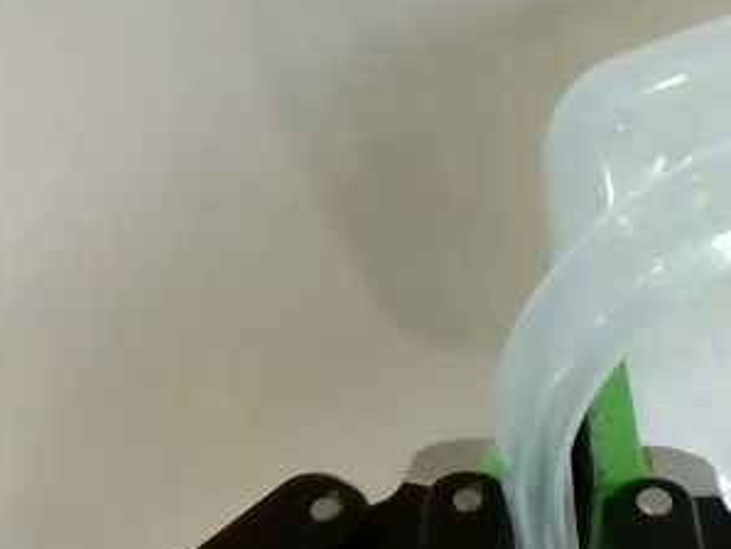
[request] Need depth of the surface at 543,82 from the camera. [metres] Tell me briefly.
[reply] The surface at 543,82 is at a depth of 0.236 m.
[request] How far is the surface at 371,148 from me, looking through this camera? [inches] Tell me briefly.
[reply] Seen from the camera, the surface at 371,148 lies at a depth of 9.7 in.
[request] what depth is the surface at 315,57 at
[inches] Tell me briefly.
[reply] In this image, the depth of the surface at 315,57 is roughly 9.2 in.
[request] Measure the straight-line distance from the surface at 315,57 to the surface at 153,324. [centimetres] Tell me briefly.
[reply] A string stretched from the surface at 315,57 to the surface at 153,324 would measure 9.8 cm.
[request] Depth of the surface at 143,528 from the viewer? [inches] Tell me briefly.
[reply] Along the camera's viewing axis, the surface at 143,528 is 12.2 in out.
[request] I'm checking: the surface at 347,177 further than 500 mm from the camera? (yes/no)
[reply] no
